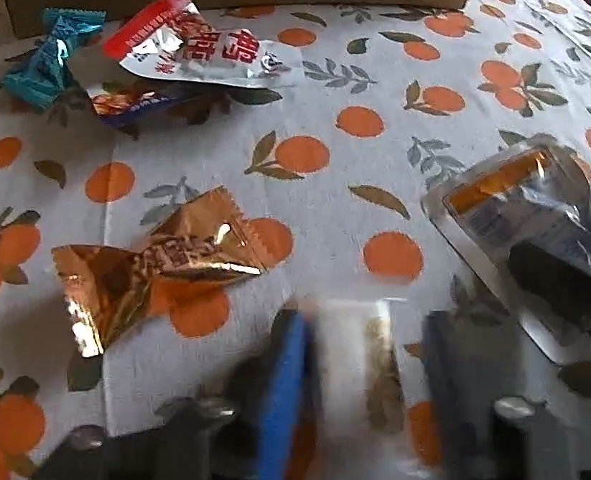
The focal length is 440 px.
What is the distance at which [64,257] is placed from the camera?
120 mm

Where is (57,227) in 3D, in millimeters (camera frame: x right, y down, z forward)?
(-89, -3, 147)

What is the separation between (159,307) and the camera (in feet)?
0.417

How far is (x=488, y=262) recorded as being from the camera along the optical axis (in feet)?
0.475

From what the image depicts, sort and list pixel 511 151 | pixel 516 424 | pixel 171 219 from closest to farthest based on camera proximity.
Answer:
pixel 516 424, pixel 171 219, pixel 511 151

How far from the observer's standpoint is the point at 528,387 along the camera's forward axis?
0.119 meters

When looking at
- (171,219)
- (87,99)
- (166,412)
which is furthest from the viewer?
(87,99)

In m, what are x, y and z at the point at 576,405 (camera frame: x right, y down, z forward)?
(0.088, 0.056, 0.115)

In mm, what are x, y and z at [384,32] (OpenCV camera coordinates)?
(48, -119, 229)

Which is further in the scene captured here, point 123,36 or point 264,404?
point 123,36

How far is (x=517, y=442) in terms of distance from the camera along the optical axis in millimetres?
65

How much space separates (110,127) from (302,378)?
134 millimetres

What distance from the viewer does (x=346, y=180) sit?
0.164m

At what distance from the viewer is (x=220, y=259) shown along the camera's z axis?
133 mm

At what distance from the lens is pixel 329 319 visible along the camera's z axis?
0.395ft

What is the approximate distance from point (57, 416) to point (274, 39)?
0.201m

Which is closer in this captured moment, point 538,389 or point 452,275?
point 538,389

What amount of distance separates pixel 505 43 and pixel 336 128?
0.148 metres

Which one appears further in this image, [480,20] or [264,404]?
[480,20]

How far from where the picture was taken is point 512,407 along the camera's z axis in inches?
2.89

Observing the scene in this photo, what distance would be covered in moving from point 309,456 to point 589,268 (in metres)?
0.098

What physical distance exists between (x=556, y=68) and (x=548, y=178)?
5.18 inches

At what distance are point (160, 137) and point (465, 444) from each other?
156mm
